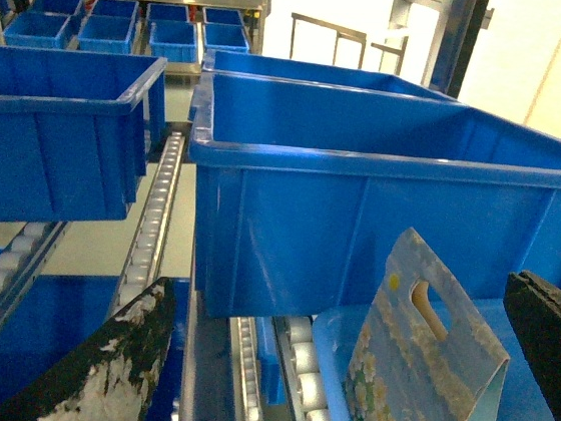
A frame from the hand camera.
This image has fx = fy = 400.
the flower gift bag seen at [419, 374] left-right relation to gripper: Right
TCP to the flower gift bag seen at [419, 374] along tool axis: 75 mm
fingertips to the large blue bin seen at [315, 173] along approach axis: 201 mm
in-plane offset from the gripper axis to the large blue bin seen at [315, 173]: Left: 5 mm, down: 71 mm
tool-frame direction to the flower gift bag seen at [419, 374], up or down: Down
